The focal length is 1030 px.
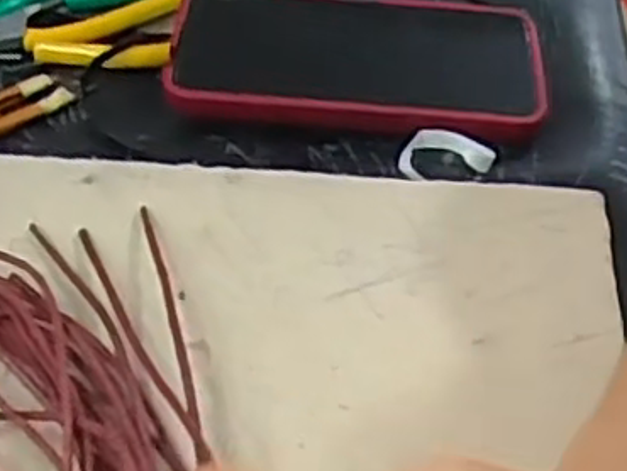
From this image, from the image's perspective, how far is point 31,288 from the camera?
0.342 m

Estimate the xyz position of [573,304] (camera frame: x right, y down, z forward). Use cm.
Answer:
(8.8, 2.3, 34.8)

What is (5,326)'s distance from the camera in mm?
333

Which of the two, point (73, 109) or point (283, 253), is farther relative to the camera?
point (73, 109)

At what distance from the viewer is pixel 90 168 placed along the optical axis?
396 millimetres

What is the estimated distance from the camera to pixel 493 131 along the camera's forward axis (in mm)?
438

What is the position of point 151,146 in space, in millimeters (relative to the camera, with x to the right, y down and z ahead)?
(-69, -38, 445)

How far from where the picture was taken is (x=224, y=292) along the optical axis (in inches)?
13.85

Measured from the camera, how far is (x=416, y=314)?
0.347m

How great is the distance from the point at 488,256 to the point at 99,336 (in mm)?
136

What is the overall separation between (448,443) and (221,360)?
0.076m

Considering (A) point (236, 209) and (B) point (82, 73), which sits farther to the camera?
(B) point (82, 73)

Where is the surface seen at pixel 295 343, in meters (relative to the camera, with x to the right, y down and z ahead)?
(-0.006, 0.035, 0.338)

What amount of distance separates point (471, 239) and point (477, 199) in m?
0.022

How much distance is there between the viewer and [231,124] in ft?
1.449

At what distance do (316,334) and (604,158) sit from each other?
0.174m

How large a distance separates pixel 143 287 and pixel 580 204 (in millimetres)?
162

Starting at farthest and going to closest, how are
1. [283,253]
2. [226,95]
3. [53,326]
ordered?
[226,95] > [283,253] > [53,326]

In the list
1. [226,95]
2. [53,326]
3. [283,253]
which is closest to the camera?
[53,326]

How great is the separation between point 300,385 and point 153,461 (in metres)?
0.051

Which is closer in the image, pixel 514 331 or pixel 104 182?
pixel 514 331

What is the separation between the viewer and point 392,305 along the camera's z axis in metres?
0.349

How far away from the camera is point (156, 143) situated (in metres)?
0.447
